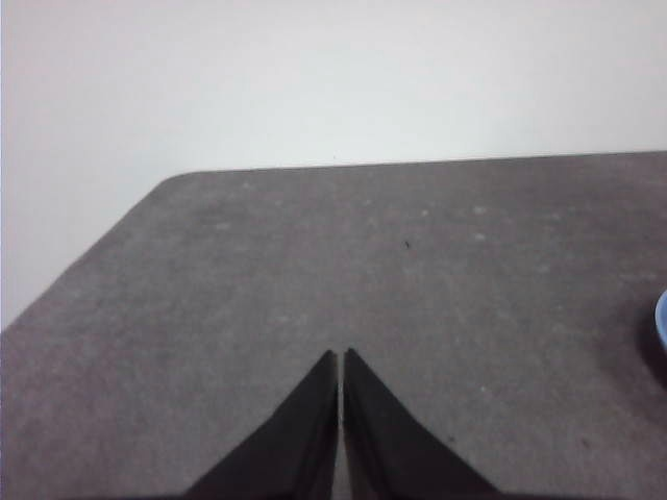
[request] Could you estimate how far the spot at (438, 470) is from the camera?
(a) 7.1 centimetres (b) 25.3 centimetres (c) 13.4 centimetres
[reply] (a) 7.1 centimetres
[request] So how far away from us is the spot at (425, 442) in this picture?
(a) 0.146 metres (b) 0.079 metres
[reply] (b) 0.079 metres
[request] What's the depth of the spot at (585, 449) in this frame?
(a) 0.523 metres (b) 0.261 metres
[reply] (b) 0.261 metres
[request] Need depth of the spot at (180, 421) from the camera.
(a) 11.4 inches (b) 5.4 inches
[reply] (a) 11.4 inches
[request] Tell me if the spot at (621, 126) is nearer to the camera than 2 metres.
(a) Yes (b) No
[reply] (a) Yes
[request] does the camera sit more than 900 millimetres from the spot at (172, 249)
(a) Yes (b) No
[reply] (b) No
